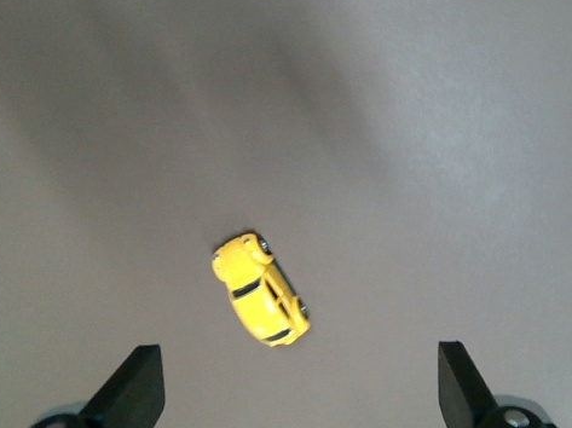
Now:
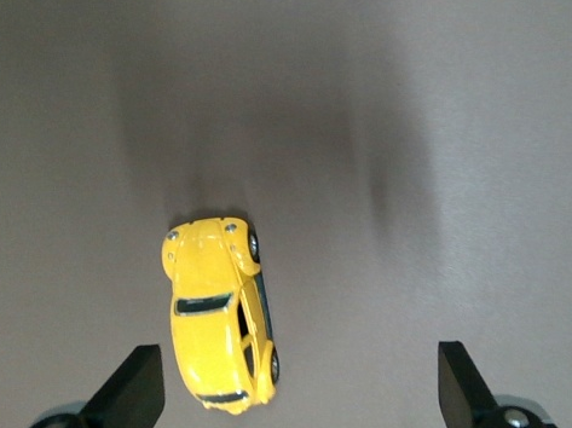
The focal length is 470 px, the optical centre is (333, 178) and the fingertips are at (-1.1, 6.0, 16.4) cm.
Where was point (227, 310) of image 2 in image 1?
[261, 287]
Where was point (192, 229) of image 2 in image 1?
[225, 249]
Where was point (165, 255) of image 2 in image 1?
[215, 269]
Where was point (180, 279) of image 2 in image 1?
[229, 280]
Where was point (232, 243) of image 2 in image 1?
[250, 249]
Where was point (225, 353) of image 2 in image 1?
[269, 311]
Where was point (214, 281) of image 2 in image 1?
[248, 274]
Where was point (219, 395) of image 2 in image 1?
[274, 335]
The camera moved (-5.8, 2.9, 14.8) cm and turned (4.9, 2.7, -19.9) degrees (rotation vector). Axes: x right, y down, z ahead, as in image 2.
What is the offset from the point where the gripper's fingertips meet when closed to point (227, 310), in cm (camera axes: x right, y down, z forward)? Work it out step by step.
In image 1: (261, 287)
Lens distortion: small
Without the rotation = (261, 287) rotated by (-4.9, -2.7, 19.9) degrees = (196, 295)
Parallax in x = 196 − 227 = -31 px
Pixels from centre = 196 − 333 = -137 px
Depth = (focal length × move right − pixels from centre × move ahead) ÷ parallax = (470 × (-5.8) − (-137) × 14.8) ÷ (-31) = (-2726 − (-2027.6)) ÷ (-31) = -698.4 ÷ (-31) = 22.5 cm
Right of the camera = (x − centre x) × depth ÷ focal length = (227 − 333) × 22.5 ÷ 470 = -5.1 cm
Down from the camera = (y − centre y) × depth ÷ focal length = (310 − 178) × 22.5 ÷ 470 = 6.3 cm
From the fingertips = (right, down, depth) − fingertips = (-5.1, 6.3, 22.5) − (-1.1, 6.0, 16.4) = (-4.0, 0.3, 6.1) cm
Would closing now pinch that exact spot? no
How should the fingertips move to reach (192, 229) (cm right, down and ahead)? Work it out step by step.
In image 1: (225, 249)
Lens distortion: small
Without the rotation = (225, 249) rotated by (-4.9, -2.7, 19.9) degrees = (175, 245)
Parallax in x = 175 − 192 = -17 px
Pixels from centre = 175 − 333 = -158 px
Depth = (focal length × move right − pixels from centre × move ahead) ÷ parallax = (470 × (-5.8) − (-158) × 14.8) ÷ (-17) = (-2726 − (-2338.4)) ÷ (-17) = -387.6 ÷ (-17) = 22.8 cm
Right of the camera = (x − centre x) × depth ÷ focal length = (192 − 333) × 22.8 ÷ 470 = -6.8 cm
Down from the camera = (y − centre y) × depth ÷ focal length = (229 − 178) × 22.8 ÷ 470 = 2.5 cm
From the fingertips = (right, down, depth) − fingertips = (-6.8, 2.5, 22.8) − (-1.1, 6.0, 16.4) = (-5.7, -3.5, 6.4) cm
Would closing now pinch that exact spot? no
